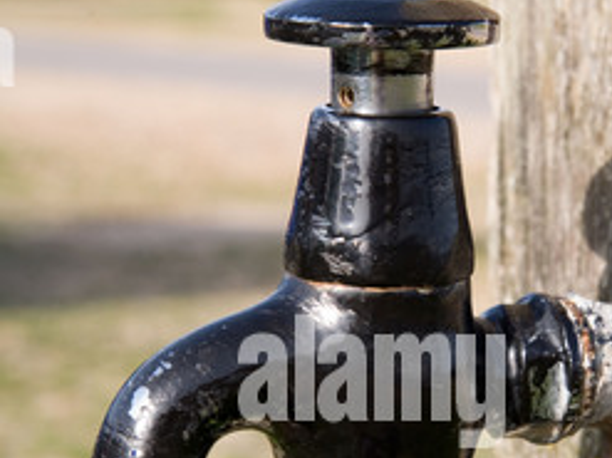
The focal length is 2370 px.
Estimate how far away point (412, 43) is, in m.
0.486
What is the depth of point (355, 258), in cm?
49.8
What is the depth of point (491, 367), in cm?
51.4
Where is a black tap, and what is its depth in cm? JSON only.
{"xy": [350, 320], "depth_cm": 50.4}
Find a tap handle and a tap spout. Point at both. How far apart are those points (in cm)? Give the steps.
Tap handle: at (382, 18), depth ≈ 48.4 cm
Tap spout: at (177, 417), depth ≈ 50.1 cm
Gap in the image plane ≈ 9.2 cm
Depth gap = 50.1 - 48.4 = 1.7 cm
Distance = √(gap in the image plane² + depth gap²) = √(9.2² + 1.7²) = 9.4 cm
